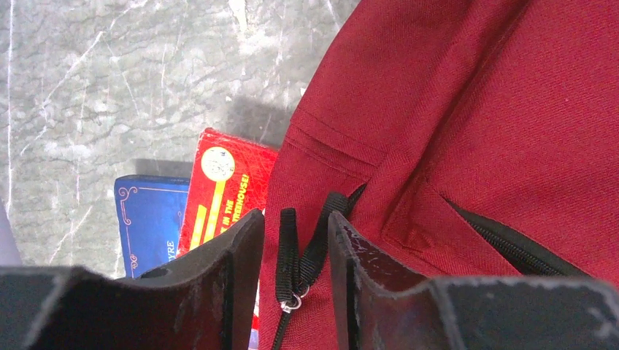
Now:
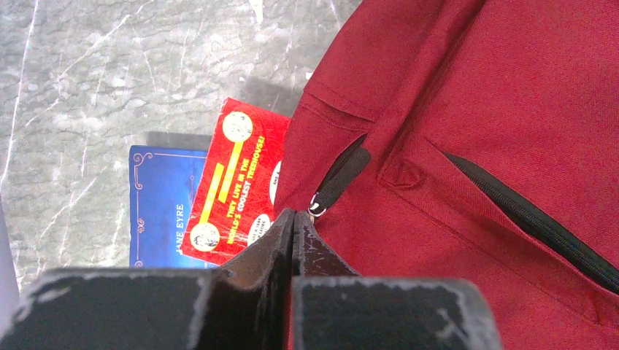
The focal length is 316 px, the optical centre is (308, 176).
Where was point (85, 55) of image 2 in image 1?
[65, 78]
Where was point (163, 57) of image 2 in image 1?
[142, 77]
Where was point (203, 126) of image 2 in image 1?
[191, 152]
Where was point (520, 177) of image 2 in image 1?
[576, 239]
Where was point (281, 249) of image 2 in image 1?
on the gripper
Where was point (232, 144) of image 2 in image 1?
[213, 184]
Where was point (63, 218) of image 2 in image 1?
[67, 245]
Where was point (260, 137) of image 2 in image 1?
[244, 175]
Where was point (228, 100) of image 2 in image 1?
[206, 132]
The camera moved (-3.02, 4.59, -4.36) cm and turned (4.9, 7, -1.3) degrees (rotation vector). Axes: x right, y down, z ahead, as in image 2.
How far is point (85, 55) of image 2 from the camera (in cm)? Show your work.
In image 1: (65, 78)
Lens distortion: small
Corrected for the turn = (65, 78) rotated by (-4.9, -7, 1.3) degrees = (7, 92)
Disparity in x = 7 - 85 = -78 px
Pixels from centre = 7 - 308 = -301 px
Depth = (focal length * move right - pixels from centre * move ahead) / disparity = (316 * (-3.02) - (-301) * (-4.36)) / (-78) = (-954.32 - 1312.36) / (-78) = -2266.68 / (-78) = 29.1 cm
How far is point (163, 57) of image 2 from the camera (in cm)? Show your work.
In image 1: (142, 77)
Lens distortion: small
Corrected for the turn = (142, 77) rotated by (-4.9, -7, 1.3) degrees = (96, 95)
Disparity in x = 96 - 163 = -67 px
Pixels from centre = 96 - 308 = -212 px
Depth = (focal length * move right - pixels from centre * move ahead) / disparity = (316 * (-3.02) - (-212) * (-4.36)) / (-67) = (-954.32 - 924.32) / (-67) = -1878.64 / (-67) = 28.0 cm
